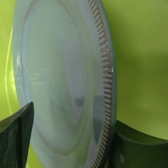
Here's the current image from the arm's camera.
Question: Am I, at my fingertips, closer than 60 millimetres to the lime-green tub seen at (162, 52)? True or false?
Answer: false

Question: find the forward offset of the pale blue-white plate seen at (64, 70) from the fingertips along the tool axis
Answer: 25 millimetres

